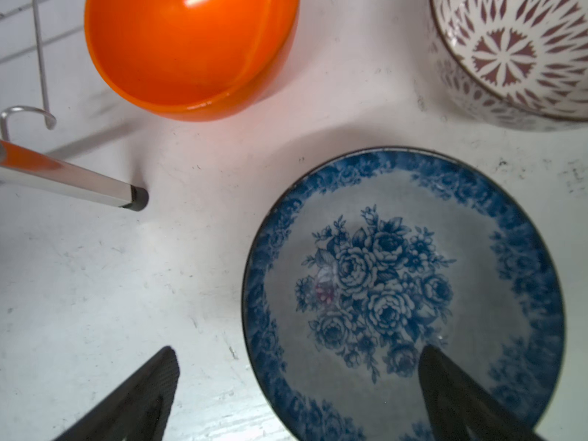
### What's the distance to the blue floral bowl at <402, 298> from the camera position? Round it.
around 0.14 meters

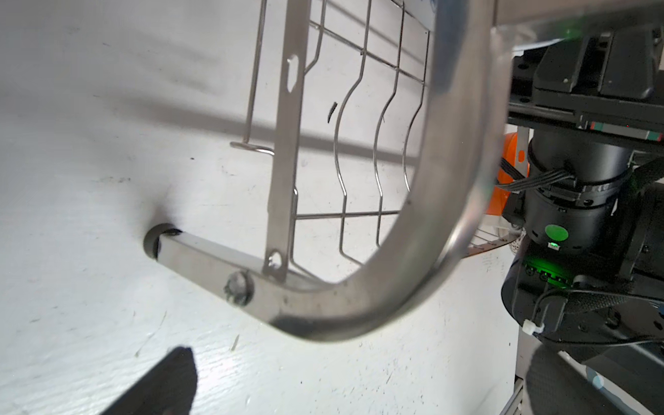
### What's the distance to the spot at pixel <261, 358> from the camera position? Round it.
around 0.22 meters

